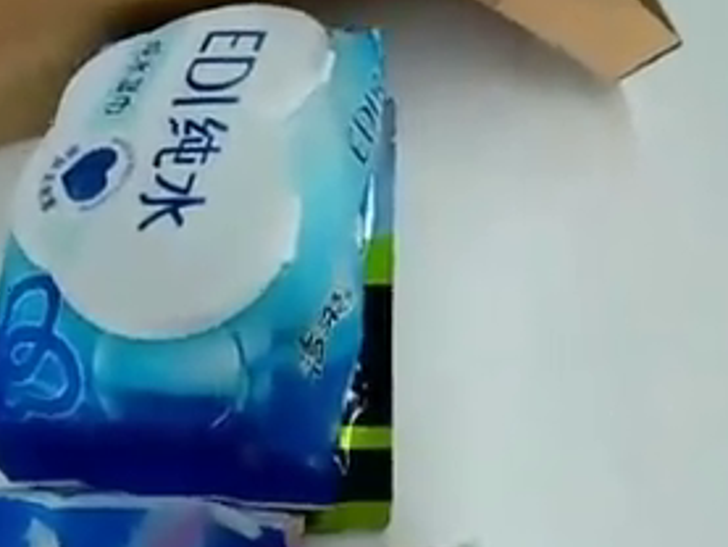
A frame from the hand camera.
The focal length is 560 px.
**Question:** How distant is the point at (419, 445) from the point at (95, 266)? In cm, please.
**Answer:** 10.3 centimeters

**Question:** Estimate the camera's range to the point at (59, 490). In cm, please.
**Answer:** 10.7 centimeters

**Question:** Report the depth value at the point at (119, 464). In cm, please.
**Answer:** 11.1 centimeters

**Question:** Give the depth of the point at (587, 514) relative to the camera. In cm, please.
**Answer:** 14.7 centimeters

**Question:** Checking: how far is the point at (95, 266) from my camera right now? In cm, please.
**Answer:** 10.6 centimeters

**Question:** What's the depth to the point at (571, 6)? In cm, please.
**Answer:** 18.1 centimeters

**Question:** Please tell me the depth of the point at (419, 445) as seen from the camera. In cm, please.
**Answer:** 15.7 centimeters

